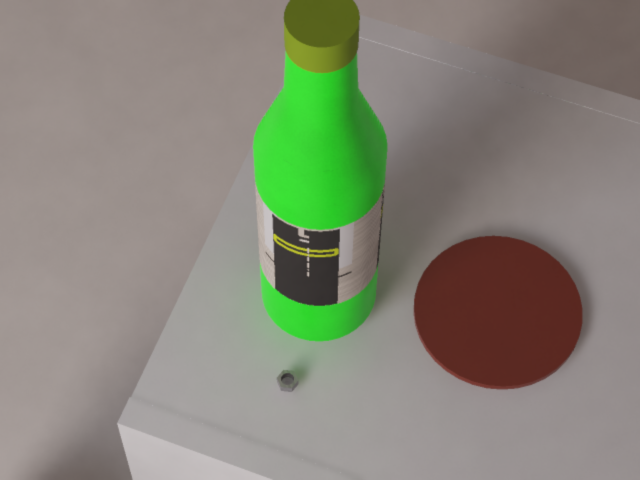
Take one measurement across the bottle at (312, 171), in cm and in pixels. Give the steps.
True span ≈ 5.7 cm
Endpoints: (255, 171), (385, 171)
Apparent span = 385 - 255 = 130 px
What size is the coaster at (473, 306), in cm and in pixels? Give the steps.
True span ≈ 8.7 cm
Endpoints: (415, 292), (579, 333)
Apparent span = √((579 - 415)² + (333 - 292)²) = 169 px
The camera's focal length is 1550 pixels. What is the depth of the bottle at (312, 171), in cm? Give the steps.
Depth = focal length · true span / apparent span = 1550 · 5.7 / 130 = 68.0 cm
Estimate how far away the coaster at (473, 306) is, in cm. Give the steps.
Depth = focal length · true span / apparent span = 1550 · 8.7 / 169 = 79.8 cm
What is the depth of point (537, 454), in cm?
76.6
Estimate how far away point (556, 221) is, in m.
0.832
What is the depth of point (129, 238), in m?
1.159
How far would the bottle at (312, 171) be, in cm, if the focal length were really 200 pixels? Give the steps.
Depth = focal length · true span / apparent span = 200 · 5.7 / 130 = 8.8 cm
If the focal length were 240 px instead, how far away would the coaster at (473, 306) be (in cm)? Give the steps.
Depth = focal length · true span / apparent span = 240 · 8.7 / 169 = 12.4 cm
